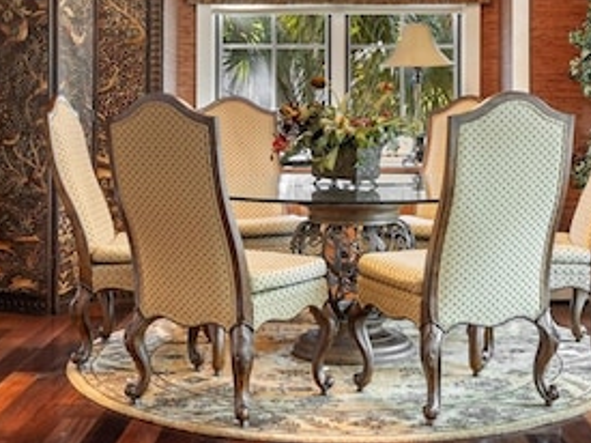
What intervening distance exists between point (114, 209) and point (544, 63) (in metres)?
2.70

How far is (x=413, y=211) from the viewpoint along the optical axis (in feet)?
21.3

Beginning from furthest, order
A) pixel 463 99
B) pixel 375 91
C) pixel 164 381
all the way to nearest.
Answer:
pixel 375 91
pixel 463 99
pixel 164 381

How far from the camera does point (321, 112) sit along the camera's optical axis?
447cm

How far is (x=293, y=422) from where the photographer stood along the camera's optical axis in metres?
3.82

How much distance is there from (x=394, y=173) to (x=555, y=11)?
1.47m

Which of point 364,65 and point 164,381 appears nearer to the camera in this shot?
point 164,381

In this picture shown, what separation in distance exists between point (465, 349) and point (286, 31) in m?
2.76

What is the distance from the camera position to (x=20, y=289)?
5.89 metres

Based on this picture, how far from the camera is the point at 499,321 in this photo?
151 inches

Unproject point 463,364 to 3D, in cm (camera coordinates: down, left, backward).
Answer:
(63, -74, -470)

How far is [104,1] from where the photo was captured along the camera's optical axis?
6013 mm

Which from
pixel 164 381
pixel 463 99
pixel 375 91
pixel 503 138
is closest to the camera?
pixel 503 138

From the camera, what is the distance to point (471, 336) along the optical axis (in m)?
4.37

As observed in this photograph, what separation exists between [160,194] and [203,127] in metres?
0.33

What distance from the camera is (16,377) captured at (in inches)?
178

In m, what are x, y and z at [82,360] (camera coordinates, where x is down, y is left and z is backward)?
(0.60, 0.92, -4.65)

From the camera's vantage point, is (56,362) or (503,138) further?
(56,362)

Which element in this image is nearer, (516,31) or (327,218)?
(327,218)

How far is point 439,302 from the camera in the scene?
374 centimetres

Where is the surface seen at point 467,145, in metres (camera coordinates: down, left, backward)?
(-0.26, -0.59, -3.55)

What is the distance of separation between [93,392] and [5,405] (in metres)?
0.34

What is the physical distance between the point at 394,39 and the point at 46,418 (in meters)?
3.83
